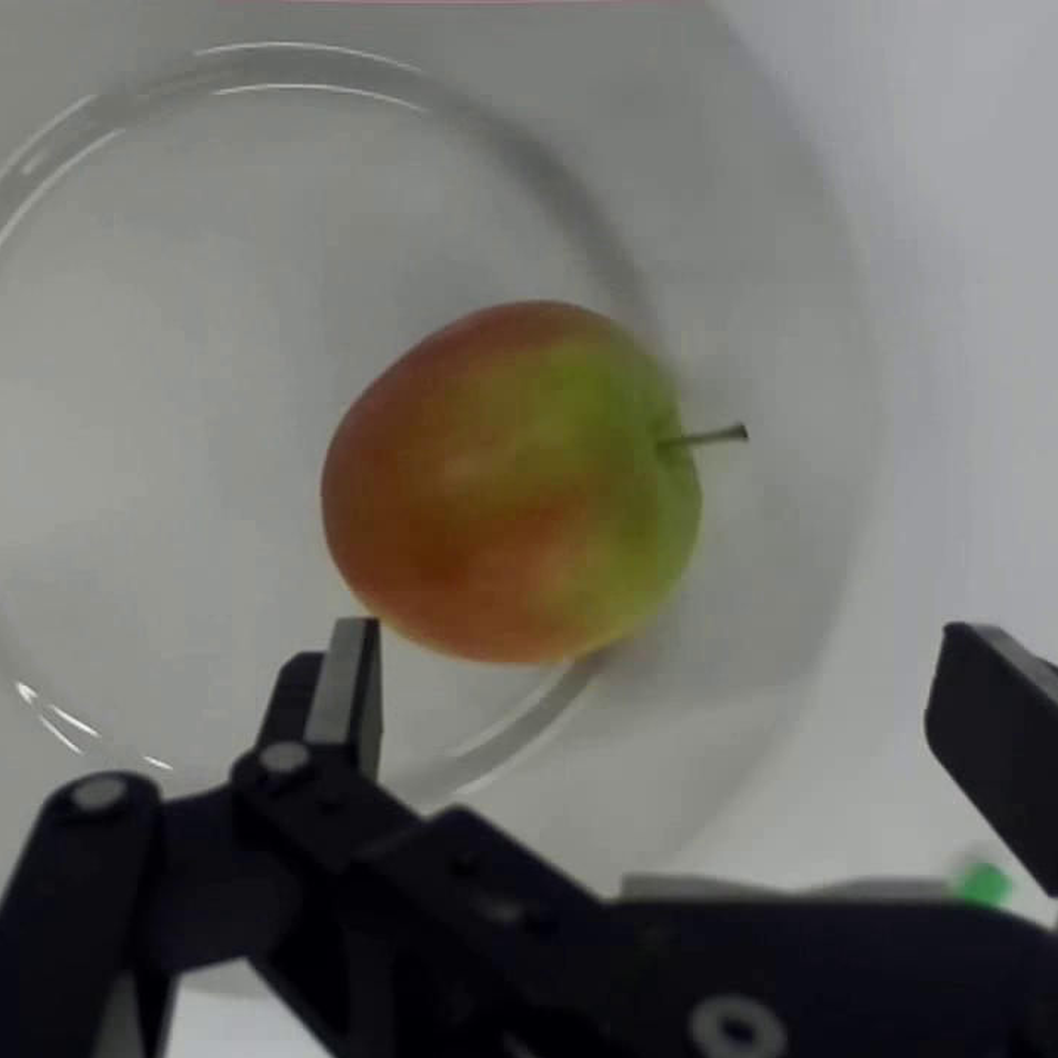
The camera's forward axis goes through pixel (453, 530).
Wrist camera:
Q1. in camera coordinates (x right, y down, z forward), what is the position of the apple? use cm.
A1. (1.0, -1.0, 18.0)

